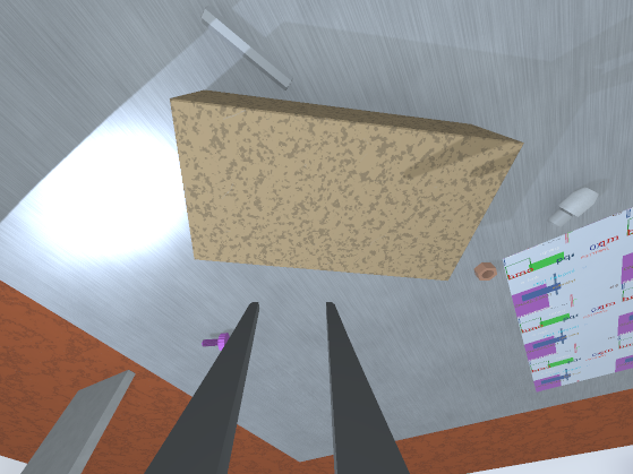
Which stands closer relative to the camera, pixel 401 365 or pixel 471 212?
pixel 471 212

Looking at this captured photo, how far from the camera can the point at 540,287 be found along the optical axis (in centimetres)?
28.4

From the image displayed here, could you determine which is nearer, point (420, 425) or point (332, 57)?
point (332, 57)

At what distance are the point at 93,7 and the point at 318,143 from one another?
0.500ft

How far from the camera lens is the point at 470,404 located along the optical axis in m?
0.421

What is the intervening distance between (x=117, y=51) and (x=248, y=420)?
0.501 m

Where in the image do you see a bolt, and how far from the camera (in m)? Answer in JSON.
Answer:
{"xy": [216, 341], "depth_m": 0.298}

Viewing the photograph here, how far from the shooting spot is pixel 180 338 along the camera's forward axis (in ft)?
1.017

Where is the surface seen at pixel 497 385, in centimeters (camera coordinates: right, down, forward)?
(26.3, 21.6, 39.1)

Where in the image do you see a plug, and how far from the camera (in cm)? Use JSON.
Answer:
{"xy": [573, 206], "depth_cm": 21.8}

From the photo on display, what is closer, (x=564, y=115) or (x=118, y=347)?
(x=564, y=115)

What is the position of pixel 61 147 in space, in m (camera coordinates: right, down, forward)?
(-0.188, -0.066, 0.187)

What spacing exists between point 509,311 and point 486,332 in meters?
0.038

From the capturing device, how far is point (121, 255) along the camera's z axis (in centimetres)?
24.1

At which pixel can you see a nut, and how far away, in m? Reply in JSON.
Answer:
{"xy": [485, 274], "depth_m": 0.267}

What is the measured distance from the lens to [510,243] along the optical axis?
252 millimetres

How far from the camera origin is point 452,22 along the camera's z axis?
161mm

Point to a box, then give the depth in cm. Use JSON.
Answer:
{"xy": [333, 184], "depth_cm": 15.4}

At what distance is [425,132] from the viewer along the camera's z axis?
0.140 m

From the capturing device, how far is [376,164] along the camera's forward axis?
5.84 inches

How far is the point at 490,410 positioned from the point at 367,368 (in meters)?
0.249
